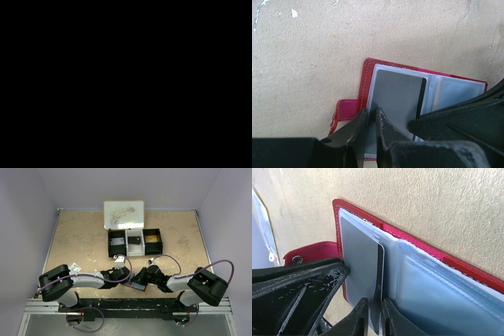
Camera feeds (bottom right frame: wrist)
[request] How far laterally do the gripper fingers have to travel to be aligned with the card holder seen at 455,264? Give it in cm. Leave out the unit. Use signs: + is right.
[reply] +4
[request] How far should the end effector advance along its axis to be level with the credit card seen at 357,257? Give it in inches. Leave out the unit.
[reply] 1
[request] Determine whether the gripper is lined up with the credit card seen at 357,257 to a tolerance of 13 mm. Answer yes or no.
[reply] No
